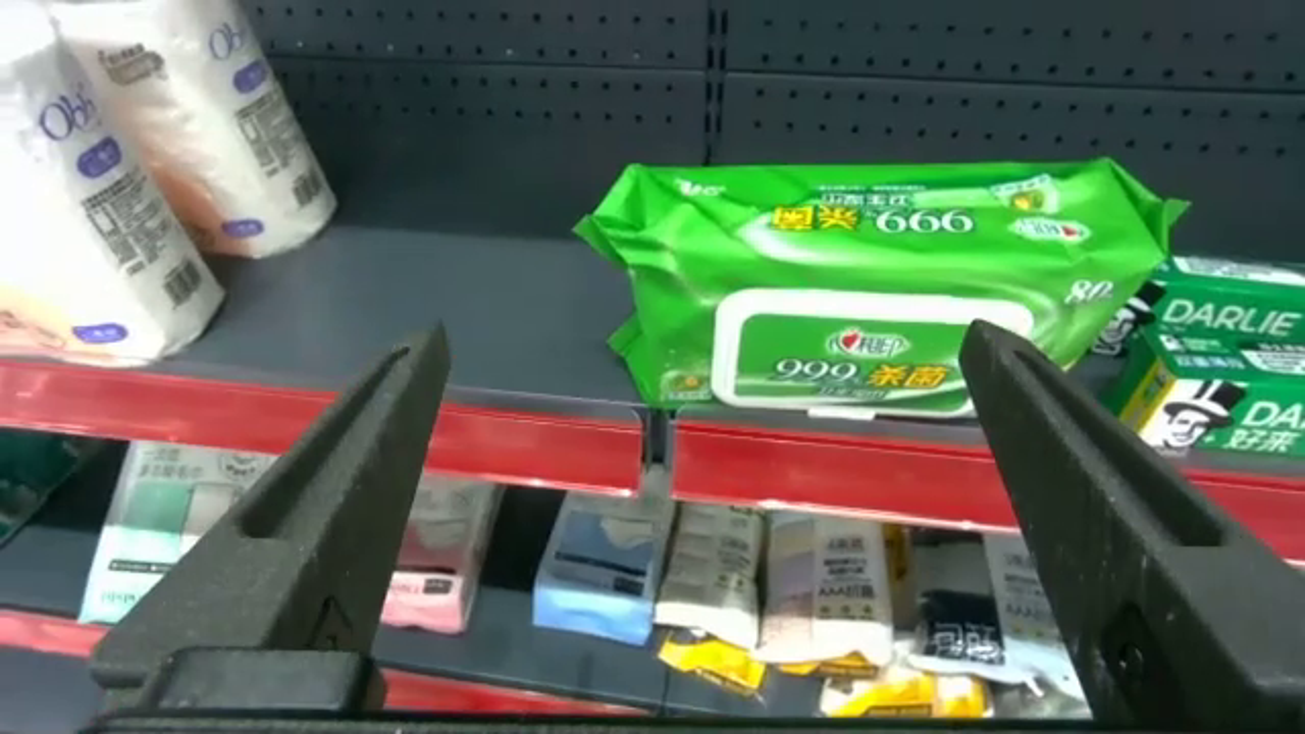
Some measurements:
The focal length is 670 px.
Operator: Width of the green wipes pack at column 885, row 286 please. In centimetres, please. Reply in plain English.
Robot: The physical width of the green wipes pack at column 885, row 286 comes out to 11 cm.
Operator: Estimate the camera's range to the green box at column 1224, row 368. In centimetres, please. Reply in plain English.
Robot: Looking through the camera, the green box at column 1224, row 368 is about 27 cm away.
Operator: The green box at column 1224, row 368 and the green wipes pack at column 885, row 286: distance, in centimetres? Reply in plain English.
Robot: distance from the green box at column 1224, row 368 to the green wipes pack at column 885, row 286 is roughly 15 cm
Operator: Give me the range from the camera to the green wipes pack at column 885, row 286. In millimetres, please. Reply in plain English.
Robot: The green wipes pack at column 885, row 286 sits 252 mm from the camera.
